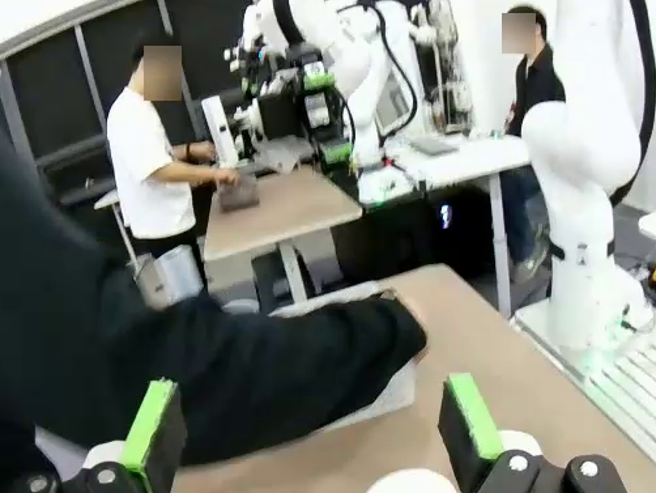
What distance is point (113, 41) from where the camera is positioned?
3.952 m

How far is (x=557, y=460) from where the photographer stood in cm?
39.1

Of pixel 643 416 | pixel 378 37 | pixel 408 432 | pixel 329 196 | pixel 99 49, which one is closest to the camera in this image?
pixel 408 432

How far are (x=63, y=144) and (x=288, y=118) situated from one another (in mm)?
4588

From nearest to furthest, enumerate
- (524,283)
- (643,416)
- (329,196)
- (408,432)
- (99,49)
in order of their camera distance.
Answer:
(408,432)
(643,416)
(329,196)
(524,283)
(99,49)

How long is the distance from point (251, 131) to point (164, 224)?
162.5cm

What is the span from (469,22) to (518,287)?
115.19 inches

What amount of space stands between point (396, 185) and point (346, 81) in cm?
125.8

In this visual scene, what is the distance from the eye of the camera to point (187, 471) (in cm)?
50.2

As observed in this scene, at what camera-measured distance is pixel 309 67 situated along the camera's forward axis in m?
0.413

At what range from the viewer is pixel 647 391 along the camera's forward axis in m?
0.588

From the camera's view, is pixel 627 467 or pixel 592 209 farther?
pixel 592 209

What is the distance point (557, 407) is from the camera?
0.459m

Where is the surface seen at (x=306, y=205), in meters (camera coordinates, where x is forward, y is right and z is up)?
(1.986, -0.090, 0.171)

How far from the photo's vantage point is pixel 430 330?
2.216 feet

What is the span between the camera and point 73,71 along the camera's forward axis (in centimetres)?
396.8

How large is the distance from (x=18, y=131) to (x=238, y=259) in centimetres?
275.3

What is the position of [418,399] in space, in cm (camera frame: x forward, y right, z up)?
(54.0, 11.0, -18.2)

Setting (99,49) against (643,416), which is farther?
(99,49)

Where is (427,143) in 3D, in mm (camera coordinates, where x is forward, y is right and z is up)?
(2428, 530, 546)

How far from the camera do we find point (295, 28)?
508mm

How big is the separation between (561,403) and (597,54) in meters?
0.473

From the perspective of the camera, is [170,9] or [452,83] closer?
[170,9]
